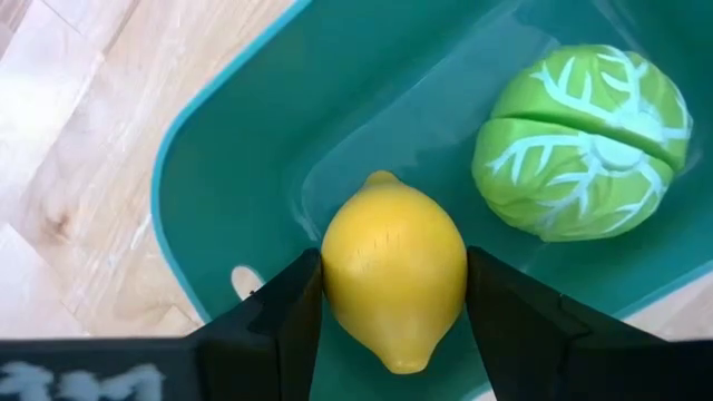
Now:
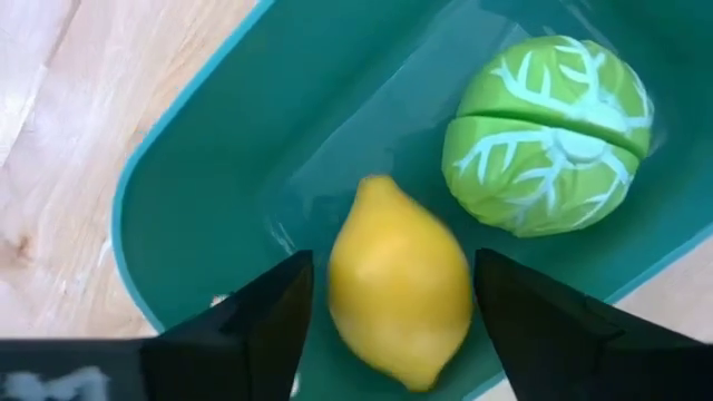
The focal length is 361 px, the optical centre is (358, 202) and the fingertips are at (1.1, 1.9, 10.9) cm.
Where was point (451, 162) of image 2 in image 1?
[483, 162]
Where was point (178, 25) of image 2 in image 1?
[233, 22]
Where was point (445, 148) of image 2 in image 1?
[476, 149]
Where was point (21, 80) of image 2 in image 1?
[78, 67]
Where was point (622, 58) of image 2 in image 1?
[663, 71]
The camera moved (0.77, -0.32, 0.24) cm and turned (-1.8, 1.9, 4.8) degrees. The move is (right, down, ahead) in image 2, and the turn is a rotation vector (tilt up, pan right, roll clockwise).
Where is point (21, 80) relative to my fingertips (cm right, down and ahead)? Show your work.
Match in image 1: (78, 67)
Lens distortion: small
With the camera's turn undone = (78, 67) rotated by (1.8, -1.9, -4.8) degrees = (44, 75)
Disparity in x = 44 − 21 = 23 px
Pixels from centre = 44 − 358 = -314 px
Depth = (focal length × move right − pixels from centre × move ahead) / disparity = (361 × 0.77 − (-314) × 0.24) / 23 = (277.97 − (-75.36)) / 23 = 353.33 / 23 = 15.4 cm
Right of the camera ≈ -14.6 cm
Down from the camera ≈ -5.2 cm
From the fingertips = (right, down, depth) − fingertips = (-14.6, -5.2, 15.4) − (1.1, 1.9, 10.9) = (-15.7, -7.1, 4.5) cm
If I closed now, would that point be between the fingertips? no
